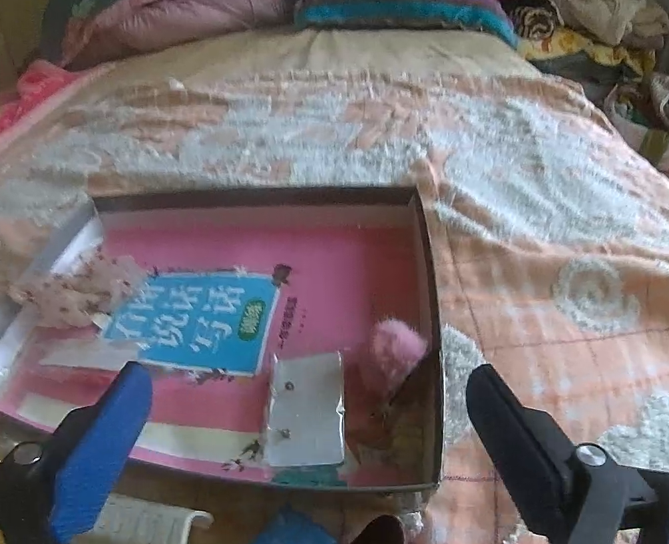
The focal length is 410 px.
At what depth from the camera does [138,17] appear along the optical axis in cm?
98.8

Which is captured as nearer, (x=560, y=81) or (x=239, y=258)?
(x=239, y=258)

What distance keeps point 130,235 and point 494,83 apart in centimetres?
57.2

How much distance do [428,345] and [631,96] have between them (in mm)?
1441

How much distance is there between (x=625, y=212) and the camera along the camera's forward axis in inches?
12.64

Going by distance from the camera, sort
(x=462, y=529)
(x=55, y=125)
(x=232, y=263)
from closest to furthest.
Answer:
1. (x=462, y=529)
2. (x=232, y=263)
3. (x=55, y=125)

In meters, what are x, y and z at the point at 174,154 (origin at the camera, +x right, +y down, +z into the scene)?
(-0.196, -0.144, 0.462)

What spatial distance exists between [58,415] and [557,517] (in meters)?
0.265

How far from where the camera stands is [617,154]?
1.377 feet

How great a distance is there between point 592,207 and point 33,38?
2.985 metres

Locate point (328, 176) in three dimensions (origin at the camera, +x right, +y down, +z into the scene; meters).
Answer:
(-0.006, -0.095, 0.399)

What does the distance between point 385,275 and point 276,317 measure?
0.081m

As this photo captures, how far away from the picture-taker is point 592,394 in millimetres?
202

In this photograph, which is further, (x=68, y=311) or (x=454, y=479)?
(x=68, y=311)

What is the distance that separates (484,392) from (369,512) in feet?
0.372

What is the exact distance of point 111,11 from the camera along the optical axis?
93.6 cm

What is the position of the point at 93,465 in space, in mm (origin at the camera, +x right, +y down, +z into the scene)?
(-55, 45, 75)

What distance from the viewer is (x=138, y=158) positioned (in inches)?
18.17

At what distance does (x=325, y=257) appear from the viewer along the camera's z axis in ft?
0.996

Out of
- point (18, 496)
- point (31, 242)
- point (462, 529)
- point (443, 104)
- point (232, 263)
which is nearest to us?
point (18, 496)

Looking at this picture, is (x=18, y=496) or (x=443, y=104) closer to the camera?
(x=18, y=496)

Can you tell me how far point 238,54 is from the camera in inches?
33.83

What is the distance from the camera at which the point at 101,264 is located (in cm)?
28.1
